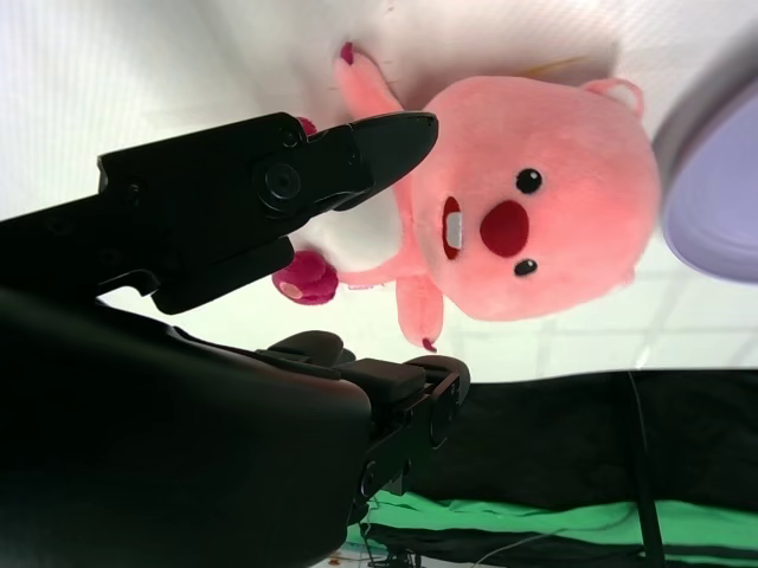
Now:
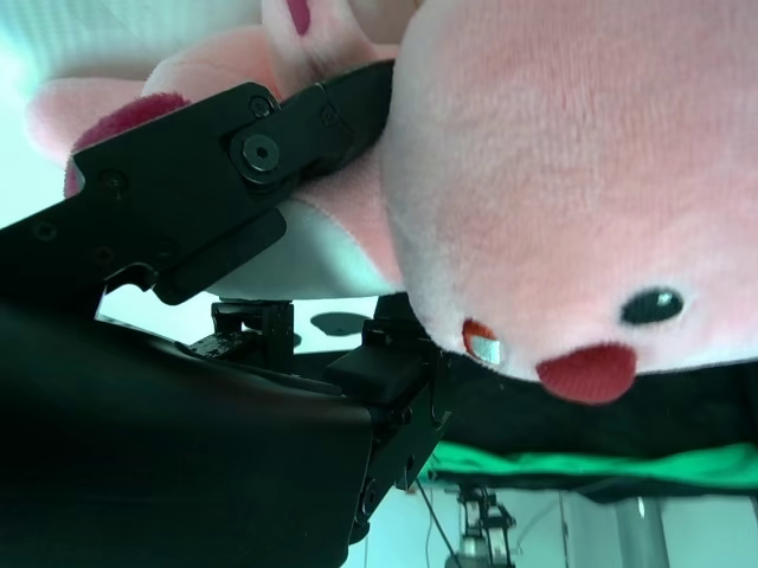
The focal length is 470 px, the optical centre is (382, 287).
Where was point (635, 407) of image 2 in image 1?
[548, 466]
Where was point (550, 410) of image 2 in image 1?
[478, 462]
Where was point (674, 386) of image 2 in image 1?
[579, 450]
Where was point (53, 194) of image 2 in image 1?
hidden
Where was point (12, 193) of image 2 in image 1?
hidden
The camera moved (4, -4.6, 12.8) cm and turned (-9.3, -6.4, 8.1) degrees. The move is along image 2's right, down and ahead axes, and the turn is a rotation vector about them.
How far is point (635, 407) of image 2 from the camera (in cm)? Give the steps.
Match in image 1: (548, 466)
Lens distortion: small
Without the rotation = (548, 466) rotated by (9.3, 6.4, -8.1) degrees = (620, 361)
Parallax in y = 361 - 407 = -46 px
Pixels from centre = 361 - 287 = 74 px
Depth = (focal length · move down - pixels from centre · move ahead) / parallax = (470 · (-4.6) - 74 · 12.8) / (-46) = (-2162 - 947.2) / (-46) = -3109.2 / (-46) = 67.6 cm
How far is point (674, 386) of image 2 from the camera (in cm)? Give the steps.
Match in image 1: (579, 450)
Lens distortion: small
Without the rotation = (579, 450) rotated by (9.3, 6.4, -8.1) degrees = (651, 342)
Parallax in y = 342 - 386 = -44 px
Pixels from centre = 342 - 287 = 55 px
Depth = (focal length · move down - pixels from centre · move ahead) / parallax = (470 · (-4.6) - 55 · 12.8) / (-44) = (-2162 - 704) / (-44) = -2866 / (-44) = 65.1 cm
